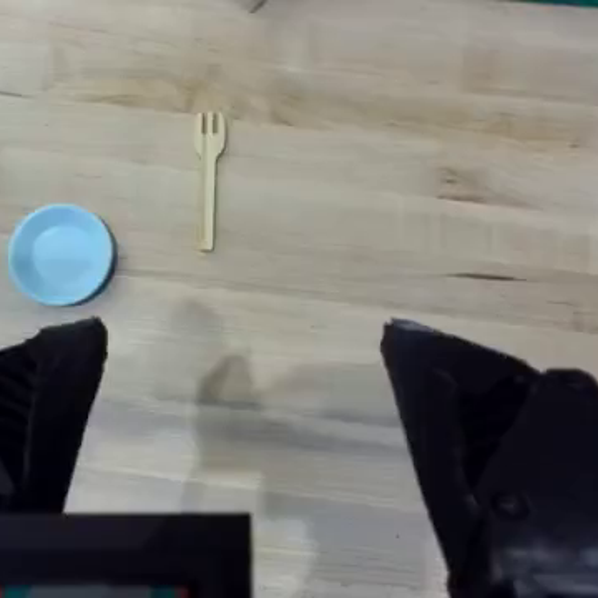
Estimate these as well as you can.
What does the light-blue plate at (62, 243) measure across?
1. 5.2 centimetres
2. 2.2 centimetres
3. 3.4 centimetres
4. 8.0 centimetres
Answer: 4. 8.0 centimetres
